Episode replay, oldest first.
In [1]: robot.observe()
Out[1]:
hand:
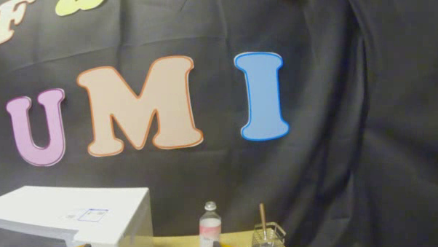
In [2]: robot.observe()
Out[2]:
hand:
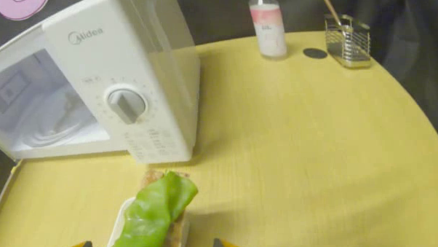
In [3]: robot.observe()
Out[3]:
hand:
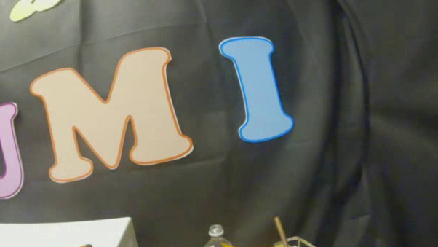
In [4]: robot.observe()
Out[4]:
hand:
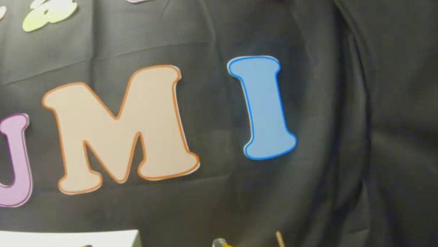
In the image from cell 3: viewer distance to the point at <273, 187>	570 mm
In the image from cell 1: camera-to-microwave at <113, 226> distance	329 mm
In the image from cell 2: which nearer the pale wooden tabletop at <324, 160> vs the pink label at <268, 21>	The pale wooden tabletop
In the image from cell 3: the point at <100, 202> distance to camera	470 mm
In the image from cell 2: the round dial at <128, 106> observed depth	223 mm
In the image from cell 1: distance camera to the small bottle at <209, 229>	557 mm
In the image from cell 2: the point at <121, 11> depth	156 mm
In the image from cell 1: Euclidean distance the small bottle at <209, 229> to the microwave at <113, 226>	302 mm
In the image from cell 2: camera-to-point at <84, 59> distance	181 mm
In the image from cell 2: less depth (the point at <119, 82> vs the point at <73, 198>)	The point at <119, 82>
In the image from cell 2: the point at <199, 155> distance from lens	312 mm
